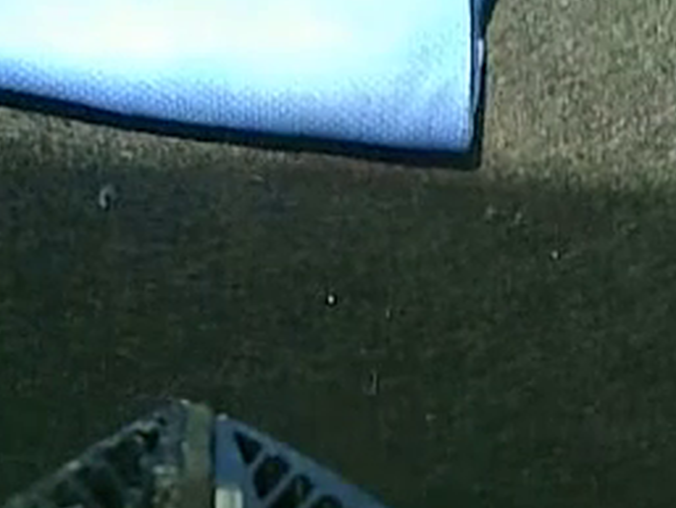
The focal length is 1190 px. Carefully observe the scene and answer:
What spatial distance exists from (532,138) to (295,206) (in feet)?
0.156

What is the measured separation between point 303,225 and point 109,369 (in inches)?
2.02

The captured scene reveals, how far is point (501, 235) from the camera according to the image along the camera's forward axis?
9.44 inches

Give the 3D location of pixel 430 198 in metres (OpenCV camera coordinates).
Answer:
(0.018, -0.011, 0.237)

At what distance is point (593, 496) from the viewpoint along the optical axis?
0.258 metres

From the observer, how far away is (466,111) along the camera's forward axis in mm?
228

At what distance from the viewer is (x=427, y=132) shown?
0.230 meters

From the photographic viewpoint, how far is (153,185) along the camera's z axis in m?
0.234

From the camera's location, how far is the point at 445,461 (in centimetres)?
25.5

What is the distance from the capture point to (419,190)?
0.775 feet

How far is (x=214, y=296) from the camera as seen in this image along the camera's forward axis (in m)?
0.242

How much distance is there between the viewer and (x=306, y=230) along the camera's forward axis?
0.238 meters

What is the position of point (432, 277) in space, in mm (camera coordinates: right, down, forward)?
(19, 5, 242)

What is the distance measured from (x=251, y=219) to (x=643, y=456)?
9.6 cm

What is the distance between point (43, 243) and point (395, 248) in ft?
0.233

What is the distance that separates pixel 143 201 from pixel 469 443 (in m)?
0.085

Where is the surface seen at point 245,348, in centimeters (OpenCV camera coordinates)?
(-1.9, 2.0, 24.5)

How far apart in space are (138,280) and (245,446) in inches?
4.47
